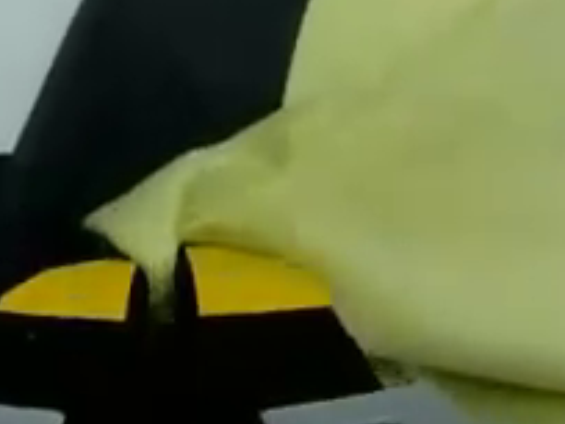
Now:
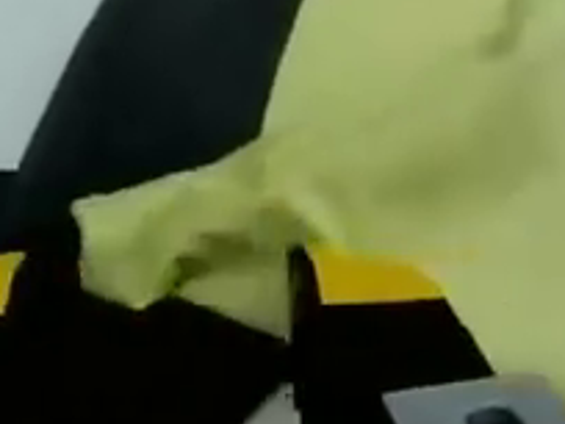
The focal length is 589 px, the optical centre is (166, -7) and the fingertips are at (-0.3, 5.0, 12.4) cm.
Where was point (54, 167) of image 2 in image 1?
[52, 148]
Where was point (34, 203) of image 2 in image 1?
[34, 186]
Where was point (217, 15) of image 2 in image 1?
out of view
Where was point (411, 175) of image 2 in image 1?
[438, 145]
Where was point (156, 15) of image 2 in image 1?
out of view
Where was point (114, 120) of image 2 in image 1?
[115, 96]
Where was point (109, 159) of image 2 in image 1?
[118, 137]
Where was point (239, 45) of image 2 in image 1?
[252, 10]
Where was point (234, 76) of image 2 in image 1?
[246, 44]
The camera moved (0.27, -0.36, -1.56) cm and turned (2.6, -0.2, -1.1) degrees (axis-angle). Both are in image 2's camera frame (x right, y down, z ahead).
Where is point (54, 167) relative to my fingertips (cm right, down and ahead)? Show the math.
In image 1: (52, 148)
Lens distortion: small
Without the rotation = (52, 148) rotated by (-2.6, 0.2, 1.1) degrees = (49, 175)
Disparity in y = 175 - 167 = 8 px, too small to triangulate
Depth: about 15.2 cm
Right of the camera: about -3.0 cm
Down from the camera: about 4.7 cm
Offset = (right, down, depth) - fingertips = (-3.0, 4.7, 15.2) - (-0.3, 5.0, 12.4) = (-2.7, -0.3, 2.8) cm
Between the fingers? no
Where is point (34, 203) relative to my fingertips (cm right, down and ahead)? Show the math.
In image 1: (34, 186)
Lens distortion: too large to triangulate
Depth: about 14.5 cm
Right of the camera: about -3.5 cm
Down from the camera: about 5.5 cm
Offset = (right, down, depth) - fingertips = (-3.5, 5.5, 14.5) - (-0.3, 5.0, 12.4) = (-3.2, 0.5, 2.1) cm
Between the fingers? no
